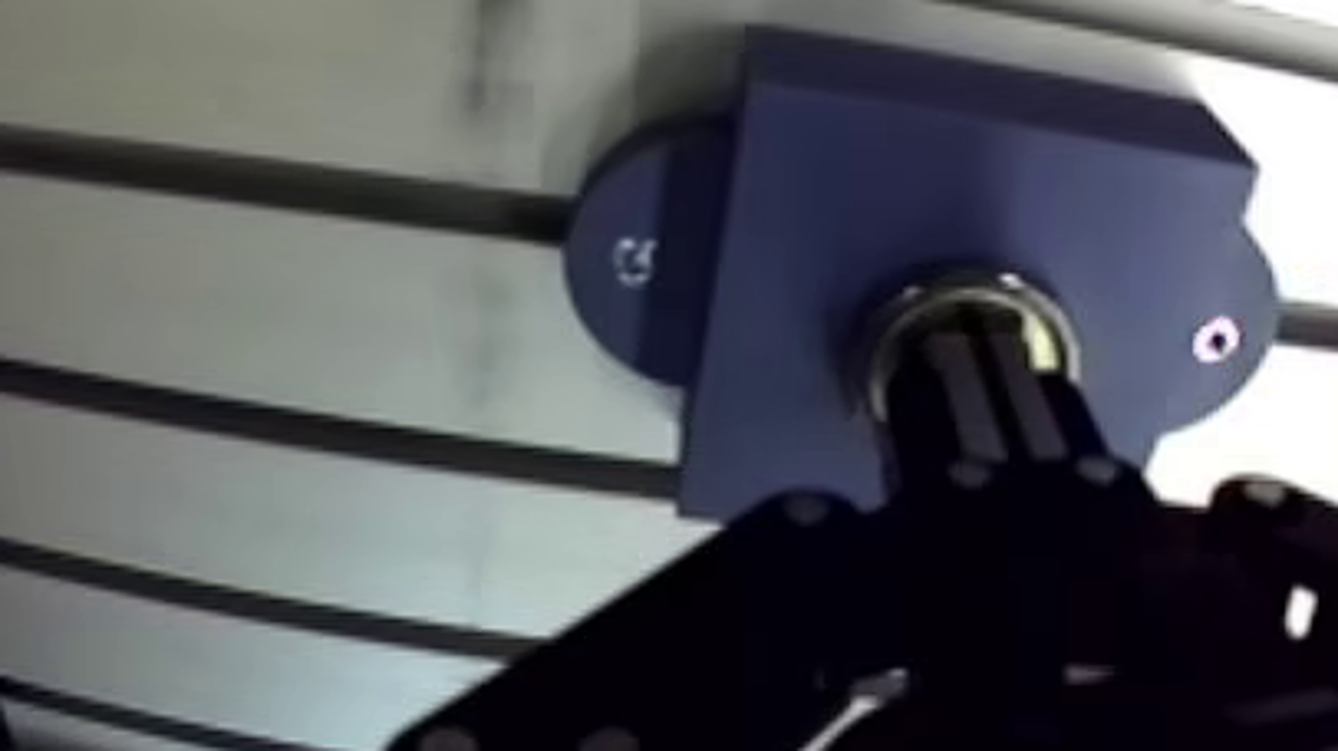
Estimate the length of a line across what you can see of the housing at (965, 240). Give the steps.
Actual size ≈ 10.4 cm
Edge pixels: (571, 298), (1249, 199)
Apparent size = sqrt((1249 - 571)^2 + (298 - 199)^2) = 685 px
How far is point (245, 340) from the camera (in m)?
0.212
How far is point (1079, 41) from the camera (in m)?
0.188
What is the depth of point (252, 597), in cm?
24.9
